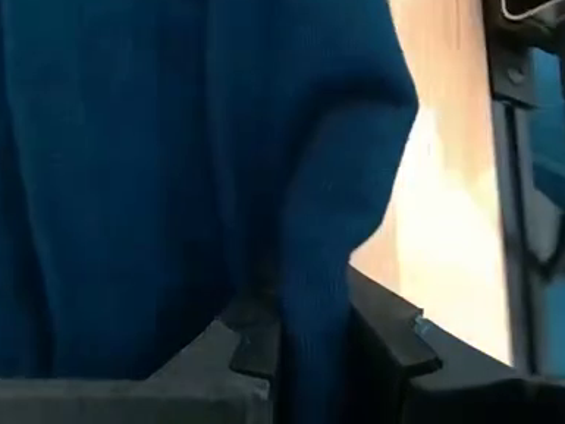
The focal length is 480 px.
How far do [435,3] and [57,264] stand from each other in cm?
14.1

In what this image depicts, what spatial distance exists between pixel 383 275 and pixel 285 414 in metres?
0.061

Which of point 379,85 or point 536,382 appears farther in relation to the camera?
point 379,85

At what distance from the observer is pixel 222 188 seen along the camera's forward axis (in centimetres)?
11.1

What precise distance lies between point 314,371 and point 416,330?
0.019 m

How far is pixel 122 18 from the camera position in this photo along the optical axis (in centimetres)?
10.8

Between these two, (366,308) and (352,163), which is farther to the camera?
(352,163)

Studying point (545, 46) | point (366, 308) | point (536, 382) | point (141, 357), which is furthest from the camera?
point (545, 46)

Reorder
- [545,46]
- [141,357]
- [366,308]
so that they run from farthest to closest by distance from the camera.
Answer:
1. [545,46]
2. [141,357]
3. [366,308]

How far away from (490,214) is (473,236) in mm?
12

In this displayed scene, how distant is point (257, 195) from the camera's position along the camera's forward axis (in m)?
0.110

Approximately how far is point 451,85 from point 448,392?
129 mm

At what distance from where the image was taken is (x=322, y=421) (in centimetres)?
7.9

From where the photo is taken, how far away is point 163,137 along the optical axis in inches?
4.26

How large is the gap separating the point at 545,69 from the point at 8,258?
0.184 metres

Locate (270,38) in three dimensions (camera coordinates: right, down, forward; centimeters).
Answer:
(-0.3, -4.3, 11.6)

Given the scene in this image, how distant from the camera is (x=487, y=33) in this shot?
6.68 inches

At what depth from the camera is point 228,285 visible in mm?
108

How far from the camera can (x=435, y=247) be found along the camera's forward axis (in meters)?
0.142

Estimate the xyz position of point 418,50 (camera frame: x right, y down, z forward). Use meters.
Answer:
(0.043, -0.051, 0.152)

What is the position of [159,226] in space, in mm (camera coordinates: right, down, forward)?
(-28, 3, 105)

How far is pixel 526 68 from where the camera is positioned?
0.173m

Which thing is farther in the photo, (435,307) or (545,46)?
(545,46)
